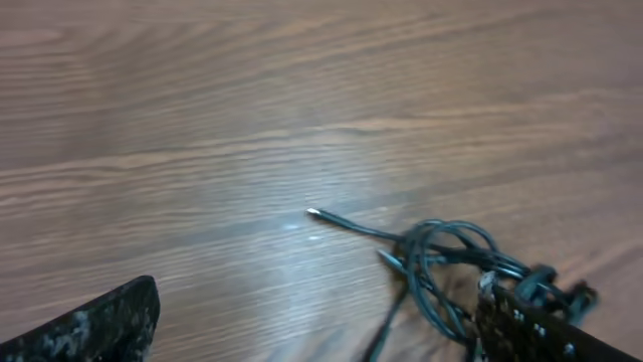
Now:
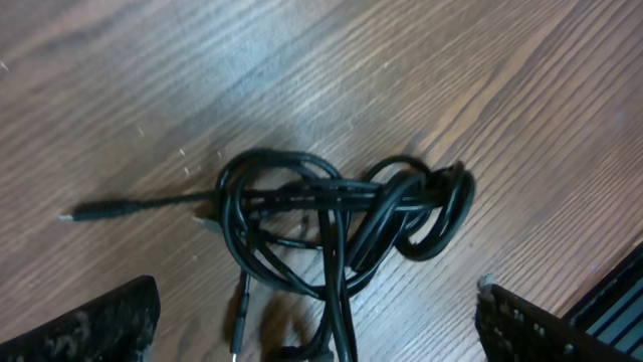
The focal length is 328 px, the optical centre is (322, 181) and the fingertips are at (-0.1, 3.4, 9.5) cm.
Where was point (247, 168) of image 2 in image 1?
[432, 228]
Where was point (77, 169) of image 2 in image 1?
[326, 190]
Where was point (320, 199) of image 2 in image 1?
[484, 259]
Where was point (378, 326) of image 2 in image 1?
out of view
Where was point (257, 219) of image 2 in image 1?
[432, 262]
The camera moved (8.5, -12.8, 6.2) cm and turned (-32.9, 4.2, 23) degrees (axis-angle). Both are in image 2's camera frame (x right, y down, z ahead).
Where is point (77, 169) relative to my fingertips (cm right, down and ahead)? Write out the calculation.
Match in image 1: (326, 190)
Lens distortion: small
Without the rotation = (326, 190) rotated by (32.9, -4.2, -23) degrees = (262, -10)
Parallax in x = 262 - 77 = 185 px
Pixels from centre = 262 - 322 = -60 px
Depth = (focal length · move right - pixels from centre · move ahead) / parallax = (328 · 8.5 - (-60) · 6.2) / 185 = (2788 - (-372)) / 185 = 3160 / 185 = 17.1 cm
Right of the camera = (x - centre x) · depth / focal length = (77 - 322) · 17.1 / 328 = -12.8 cm
Down from the camera = (y - centre y) · depth / focal length = (169 - 181) · 17.1 / 328 = -0.6 cm
Offset = (right, down, depth) - fingertips = (-12.8, -0.6, 17.1) - (-0.1, 3.4, 9.5) = (-12.7, -4.0, 7.6) cm
Is that point where the fingertips would close? no
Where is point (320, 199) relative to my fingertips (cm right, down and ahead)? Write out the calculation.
Match in image 1: (484, 259)
Lens distortion: small
Without the rotation = (484, 259) rotated by (32.9, -4.2, -23) degrees = (447, -1)
Parallax in y = -1 - 199 = -200 px
Pixels from centre = -1 - 181 = -182 px
Depth = (focal length · move down - pixels from centre · move ahead) / parallax = (328 · (-12.8) - (-182) · 6.2) / (-200) = (-4198.4 - (-1128.4)) / (-200) = -3070 / (-200) = 15.3 cm
Right of the camera = (x - centre x) · depth / focal length = (320 - 322) · 15.3 / 328 = -0.1 cm
Down from the camera = (y - centre y) · depth / focal length = (199 - 181) · 15.3 / 328 = 0.8 cm
Offset = (right, down, depth) - fingertips = (-0.1, 0.8, 15.3) - (-0.1, 3.4, 9.5) = (0.0, -2.6, 5.8) cm
Is that point where the fingertips would close? no
